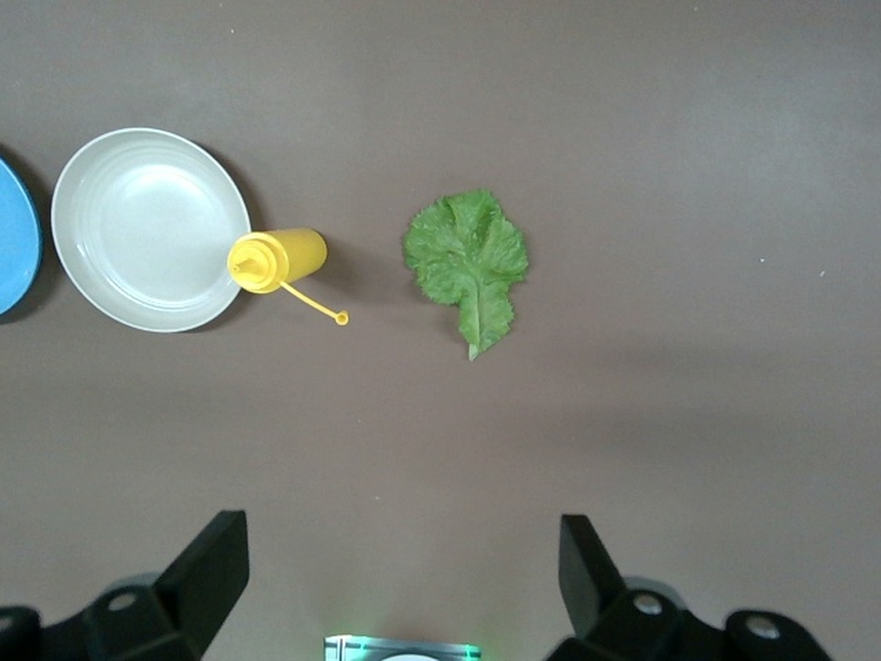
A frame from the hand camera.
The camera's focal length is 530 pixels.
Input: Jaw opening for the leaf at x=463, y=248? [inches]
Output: The breadth of the leaf at x=463, y=248 is about 4.3 in.
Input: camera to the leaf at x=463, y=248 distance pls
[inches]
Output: From where the picture was taken, the leaf at x=463, y=248 is about 20.6 in away.
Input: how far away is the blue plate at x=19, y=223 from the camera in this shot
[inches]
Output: The blue plate at x=19, y=223 appears at a camera distance of 20.9 in.
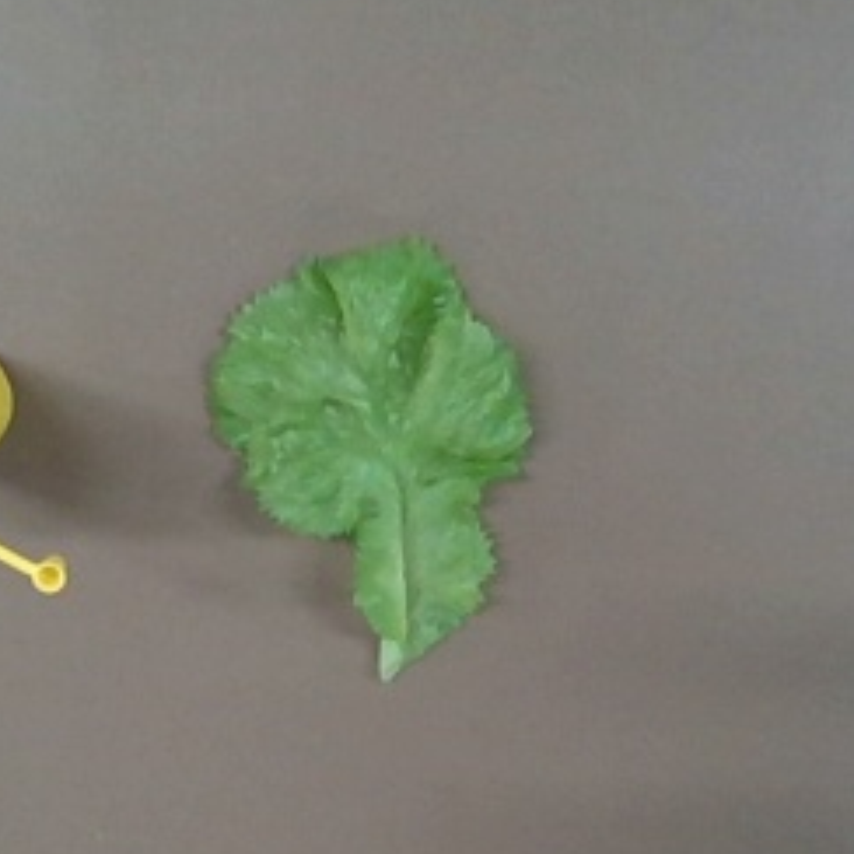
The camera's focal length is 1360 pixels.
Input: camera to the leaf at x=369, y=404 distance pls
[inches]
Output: From where the picture was taken, the leaf at x=369, y=404 is about 20.4 in away.
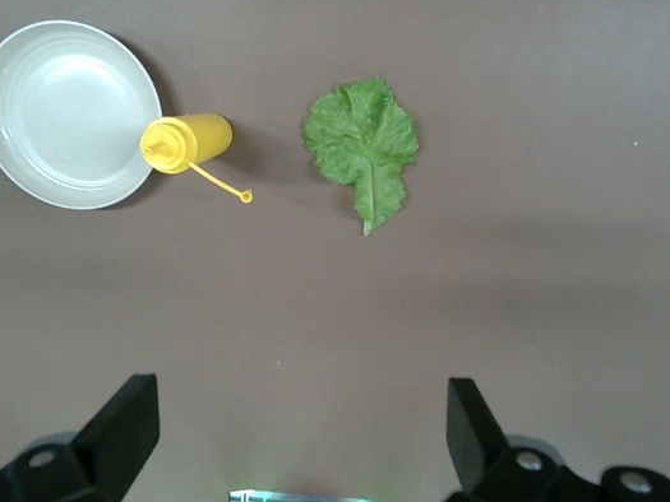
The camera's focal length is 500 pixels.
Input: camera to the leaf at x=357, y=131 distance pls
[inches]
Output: From where the picture was taken, the leaf at x=357, y=131 is about 20.7 in away.
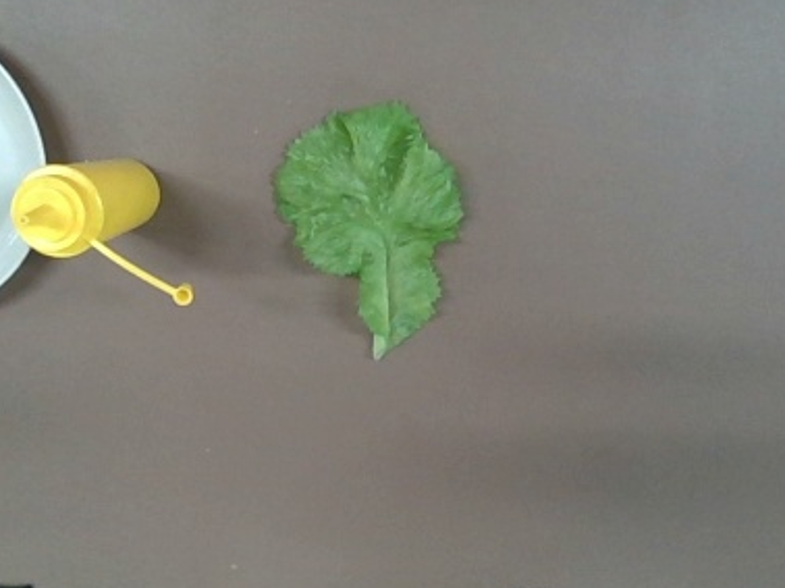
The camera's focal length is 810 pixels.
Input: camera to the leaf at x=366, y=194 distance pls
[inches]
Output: From where the picture was taken, the leaf at x=366, y=194 is about 20.7 in away.
